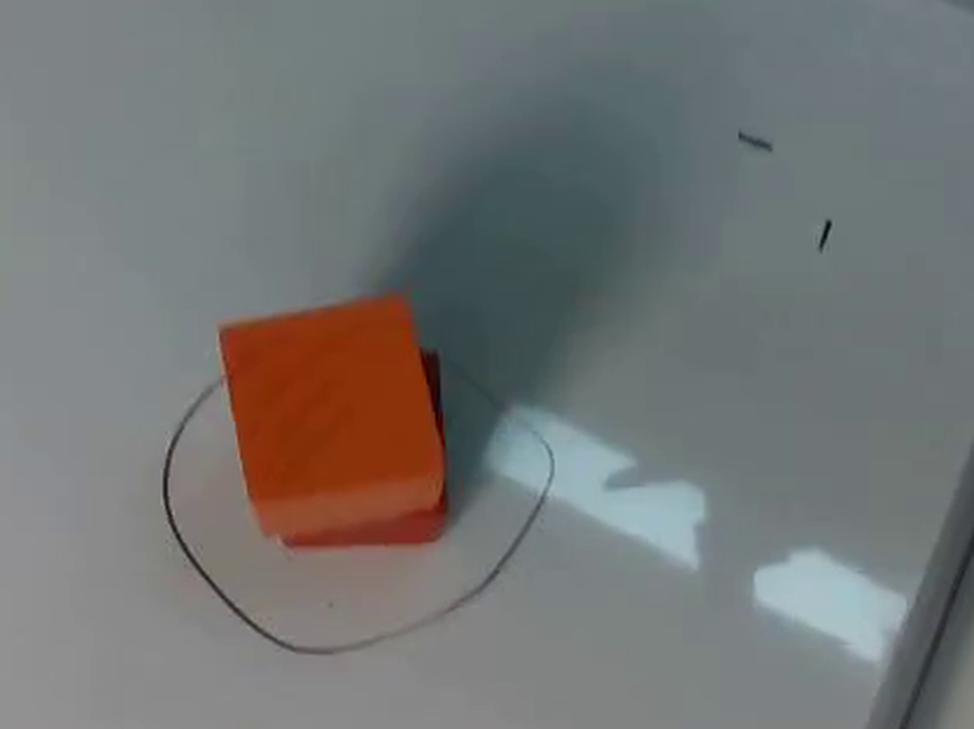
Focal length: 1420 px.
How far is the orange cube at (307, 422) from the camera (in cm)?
35.5
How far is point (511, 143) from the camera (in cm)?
48.4
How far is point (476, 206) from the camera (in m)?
0.48
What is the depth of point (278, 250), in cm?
47.6
